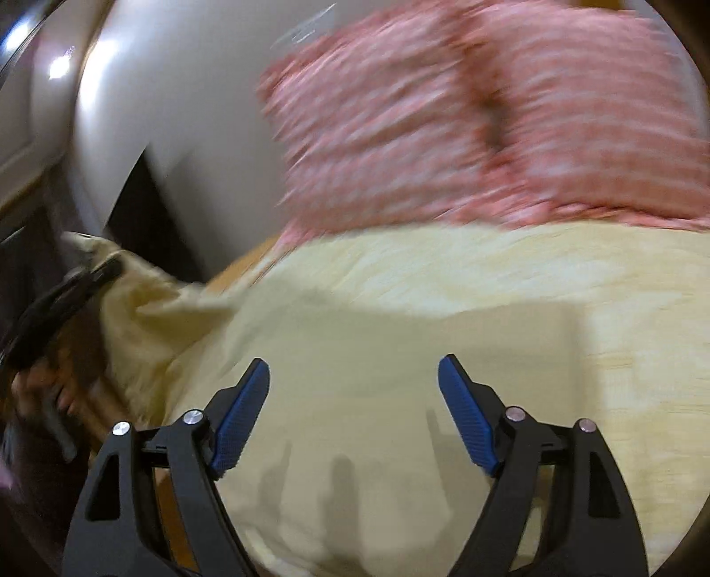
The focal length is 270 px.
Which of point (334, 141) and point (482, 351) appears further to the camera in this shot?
point (334, 141)

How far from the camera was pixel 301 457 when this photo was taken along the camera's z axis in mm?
157

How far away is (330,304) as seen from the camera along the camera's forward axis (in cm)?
31.4

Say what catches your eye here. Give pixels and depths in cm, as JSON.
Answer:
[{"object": "pale yellow pants", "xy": [399, 320], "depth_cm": 24.4}, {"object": "pink striped cloth", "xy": [488, 116], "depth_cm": 37.5}]

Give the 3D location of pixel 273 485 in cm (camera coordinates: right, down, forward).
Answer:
(-5.3, 12.7, 14.1)

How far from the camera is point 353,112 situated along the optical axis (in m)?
0.411

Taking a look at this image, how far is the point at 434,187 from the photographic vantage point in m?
0.389

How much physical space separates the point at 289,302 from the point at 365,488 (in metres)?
0.271

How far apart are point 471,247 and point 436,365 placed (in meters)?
0.187

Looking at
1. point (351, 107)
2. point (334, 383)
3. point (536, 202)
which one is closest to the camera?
point (334, 383)

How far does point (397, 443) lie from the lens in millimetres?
144

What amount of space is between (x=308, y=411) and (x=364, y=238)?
0.331 meters

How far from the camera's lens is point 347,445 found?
0.155m

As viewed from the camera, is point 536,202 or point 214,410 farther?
point 536,202

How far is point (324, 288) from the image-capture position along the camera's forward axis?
1.162 feet

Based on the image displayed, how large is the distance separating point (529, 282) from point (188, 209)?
3.943ft

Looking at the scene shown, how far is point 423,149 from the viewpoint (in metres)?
0.380

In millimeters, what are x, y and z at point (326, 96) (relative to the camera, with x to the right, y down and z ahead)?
(-53, -367, 422)
